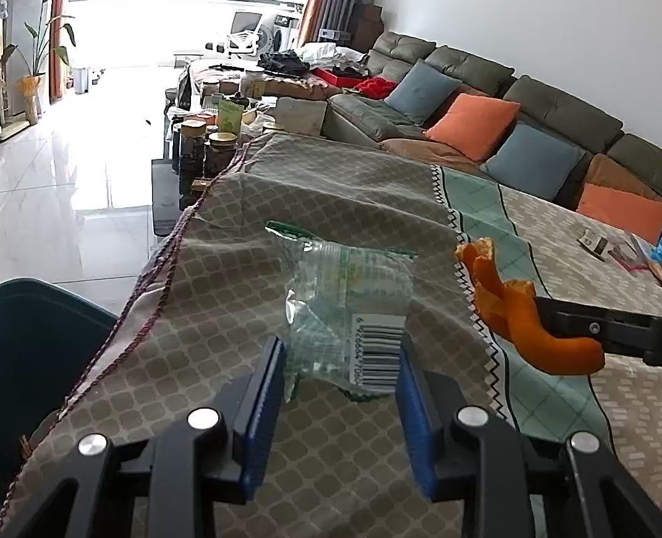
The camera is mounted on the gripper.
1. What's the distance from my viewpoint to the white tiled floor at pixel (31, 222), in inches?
Around 51.4 inches
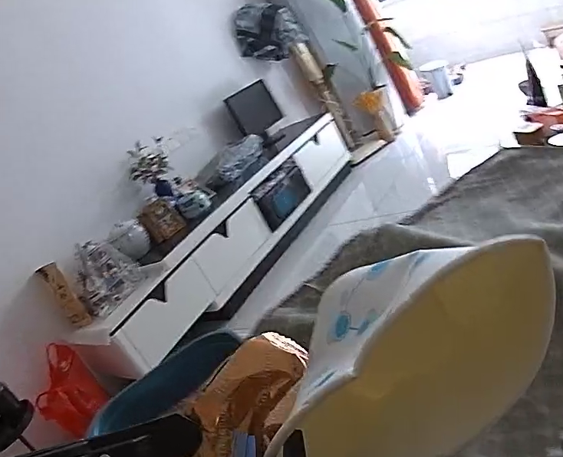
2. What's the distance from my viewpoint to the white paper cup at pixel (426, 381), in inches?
Around 4.9 inches
